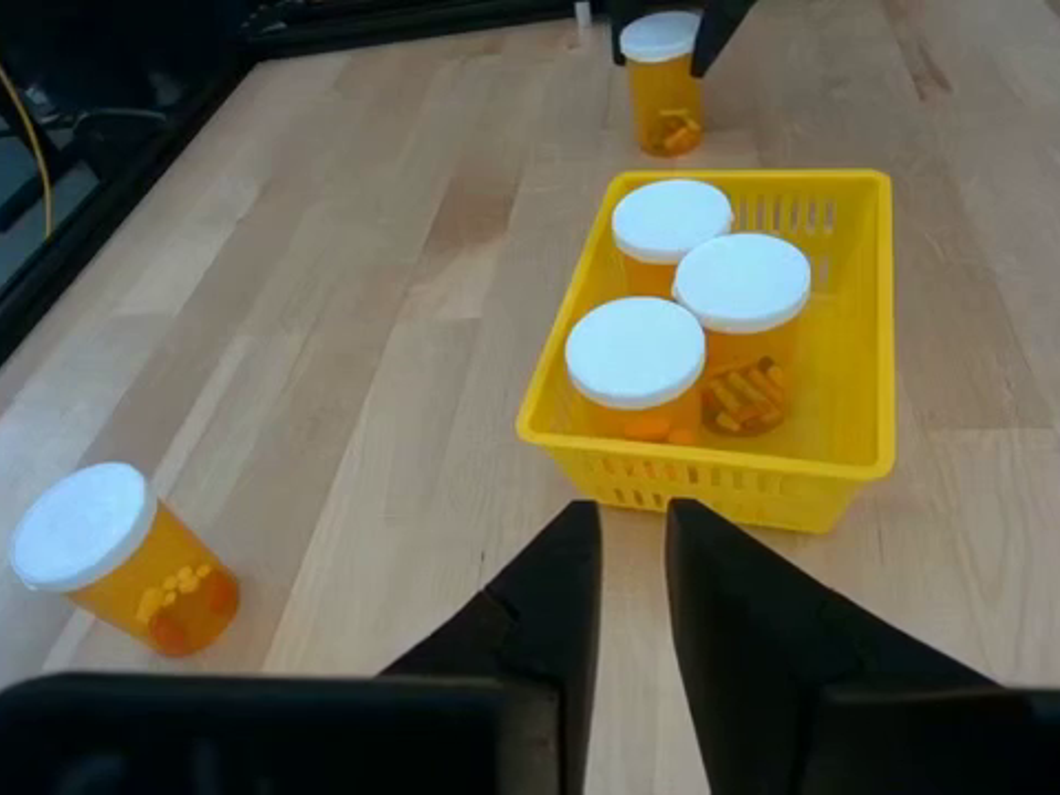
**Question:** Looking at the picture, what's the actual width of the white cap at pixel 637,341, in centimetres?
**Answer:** 4.3

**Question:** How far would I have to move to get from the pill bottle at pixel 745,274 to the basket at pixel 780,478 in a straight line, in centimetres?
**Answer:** 7.3

